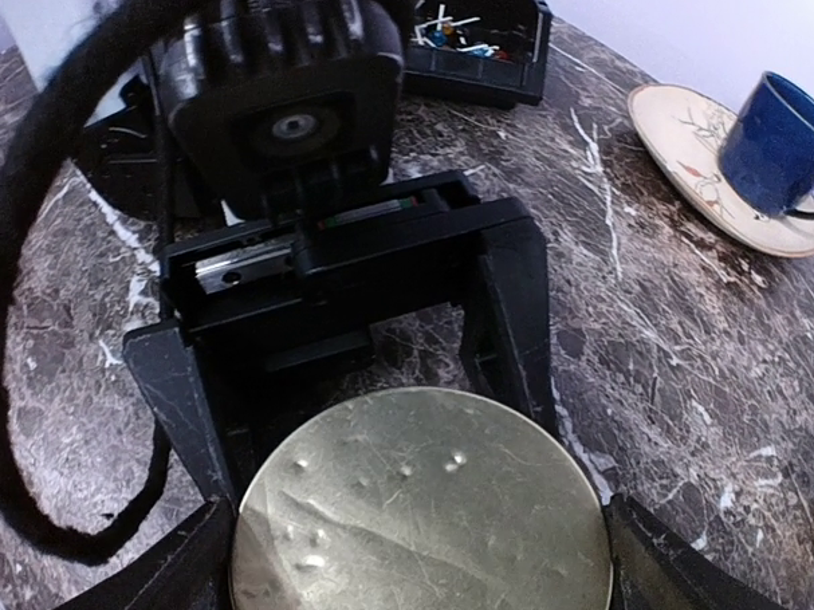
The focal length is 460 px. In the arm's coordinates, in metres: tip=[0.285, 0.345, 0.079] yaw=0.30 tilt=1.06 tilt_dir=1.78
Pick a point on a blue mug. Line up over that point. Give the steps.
Blue mug: at (782, 145)
Where the gripper would land: (417, 526)
Offset right in the picture ≈ 0.255 m
Offset up in the picture ≈ 0.210 m
Picture right, in the arm's axes = (cos(yaw), sin(yaw)) = (cos(0.30), sin(0.30)) = (0.955, 0.296)
Picture up, in the arm's axes = (-sin(yaw), cos(yaw)) = (-0.296, 0.955)
Move = offset right × picture right + offset up × picture up = 0.255 × (0.955, 0.296) + 0.210 × (-0.296, 0.955) = (0.181, 0.276) m
Target = tip + move = (0.285, 0.345) + (0.181, 0.276) = (0.466, 0.621) m
Distance to move = √(0.181² + 0.276²) = 0.330 m
Lined up before moving (within 0.02 m)? 0.330 ≥ 0.02, so no
